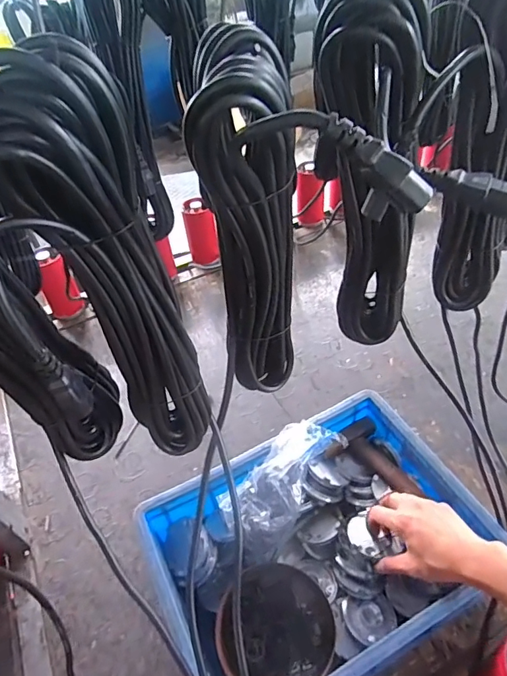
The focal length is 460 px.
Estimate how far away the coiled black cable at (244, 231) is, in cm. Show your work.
Edge pixels: (230, 23), (256, 390)
Physical size ≈ 30.1 cm
Size in pixels = √((256 - 230)² + (390 - 23)²) = 368 px
Distance from the camera = focal length × physical size / size in pixels = 460 × 30.1 / 368 = 37.6 cm
